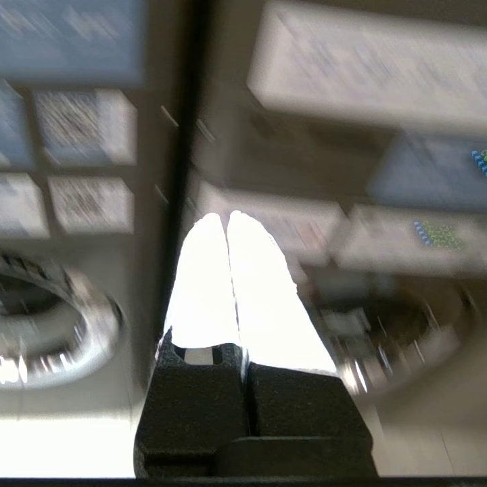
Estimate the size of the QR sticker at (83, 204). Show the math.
Real size ≈ 11.0 cm
Edges: (52, 204), (132, 205)
Size in pixels = √((132 − 52)² + (205 − 204)²) = 80 px
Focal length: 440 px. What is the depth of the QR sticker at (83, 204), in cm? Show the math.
Depth = focal length × real size ÷ size in pixels = 440 × 11.0 ÷ 80 = 60.5 cm
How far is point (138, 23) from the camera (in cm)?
42.5
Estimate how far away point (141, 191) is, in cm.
61.4
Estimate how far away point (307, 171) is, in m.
0.550
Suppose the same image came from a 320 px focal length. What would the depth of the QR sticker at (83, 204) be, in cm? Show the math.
Depth = focal length × real size ÷ size in pixels = 320 × 11.0 ÷ 80 = 44.0 cm
